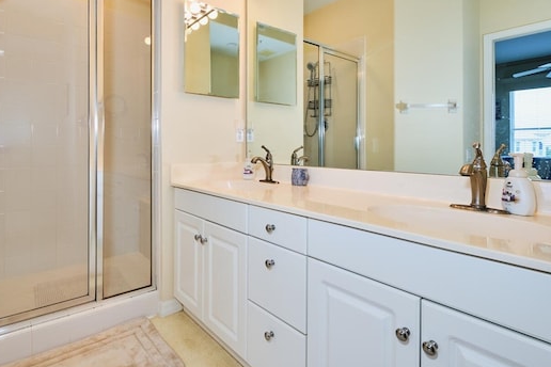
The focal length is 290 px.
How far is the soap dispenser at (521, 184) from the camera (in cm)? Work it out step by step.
Edges: (520, 152), (520, 216)
Actual span ≈ 20.9 cm
Apparent span = 216 - 152 = 64 px
Depth = focal length * actual span / apparent span = 290 * 20.9 / 64 = 94.7 cm
